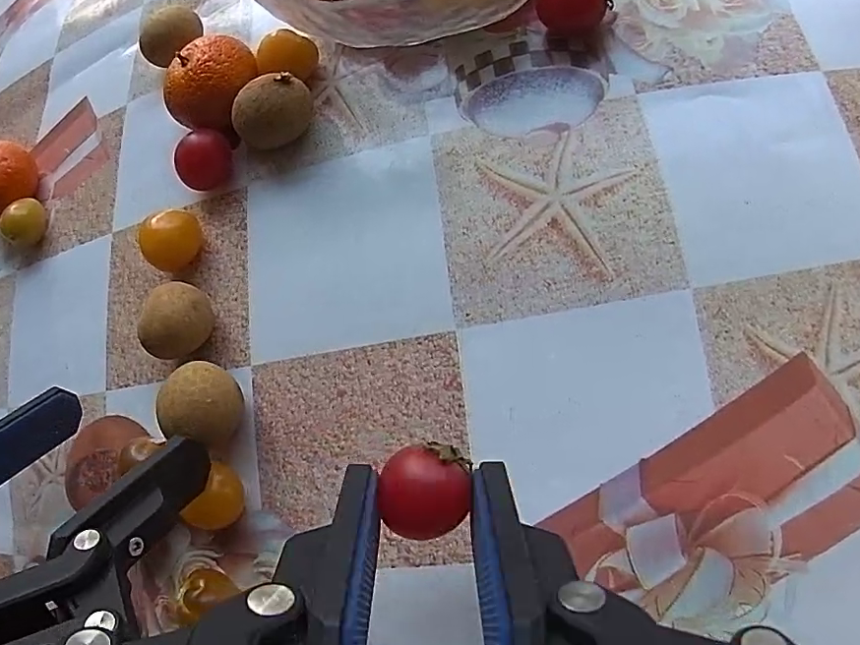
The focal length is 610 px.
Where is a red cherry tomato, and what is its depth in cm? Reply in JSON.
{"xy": [422, 493], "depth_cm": 11.1}
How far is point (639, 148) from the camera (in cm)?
16.3
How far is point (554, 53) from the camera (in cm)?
17.7
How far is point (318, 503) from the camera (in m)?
0.169
